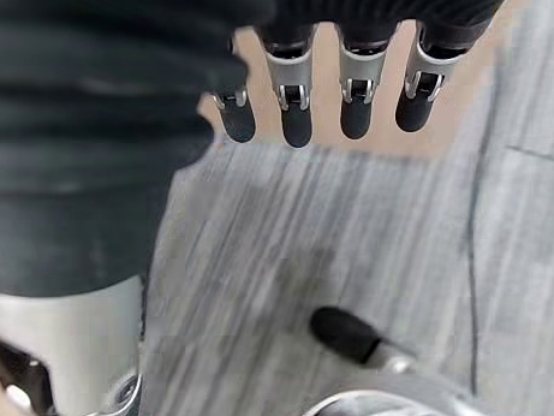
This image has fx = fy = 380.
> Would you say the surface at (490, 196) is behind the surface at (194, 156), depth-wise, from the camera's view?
yes
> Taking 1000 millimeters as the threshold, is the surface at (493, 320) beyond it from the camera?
no
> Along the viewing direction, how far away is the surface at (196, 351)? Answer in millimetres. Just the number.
612
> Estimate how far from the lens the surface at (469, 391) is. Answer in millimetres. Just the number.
553
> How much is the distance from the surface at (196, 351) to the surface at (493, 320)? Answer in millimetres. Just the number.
467
